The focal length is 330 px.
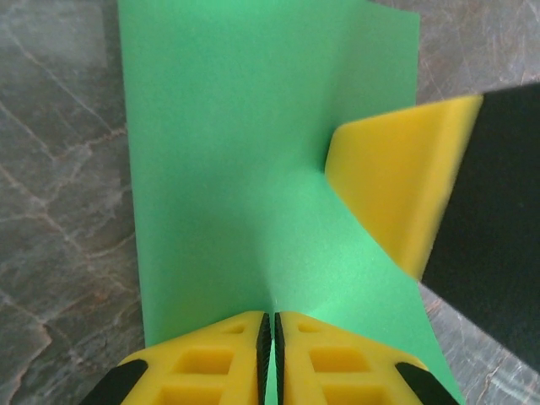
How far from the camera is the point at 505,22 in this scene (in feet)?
0.408

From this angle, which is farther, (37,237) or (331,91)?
(331,91)

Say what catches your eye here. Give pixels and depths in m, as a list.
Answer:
- sheet (227,153): 0.075 m

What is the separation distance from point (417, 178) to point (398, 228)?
0.011 meters

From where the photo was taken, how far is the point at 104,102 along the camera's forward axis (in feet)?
0.203

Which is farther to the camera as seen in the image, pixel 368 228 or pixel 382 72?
pixel 382 72

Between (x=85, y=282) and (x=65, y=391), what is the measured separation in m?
0.024

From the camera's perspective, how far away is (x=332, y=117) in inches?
3.50

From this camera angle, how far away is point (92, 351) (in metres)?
0.070

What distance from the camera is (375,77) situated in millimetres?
94

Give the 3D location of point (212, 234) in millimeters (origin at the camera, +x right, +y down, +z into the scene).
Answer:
(-13, 7, 78)

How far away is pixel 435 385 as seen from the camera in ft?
0.181

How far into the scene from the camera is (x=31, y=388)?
6.6 centimetres

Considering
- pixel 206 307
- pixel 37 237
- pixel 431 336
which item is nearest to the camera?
pixel 37 237

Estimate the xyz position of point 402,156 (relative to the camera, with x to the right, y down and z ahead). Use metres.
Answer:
(0.027, -0.009, 0.065)

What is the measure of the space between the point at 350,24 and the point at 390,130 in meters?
0.036

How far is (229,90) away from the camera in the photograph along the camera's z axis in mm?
72

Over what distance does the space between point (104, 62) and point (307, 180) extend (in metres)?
0.054
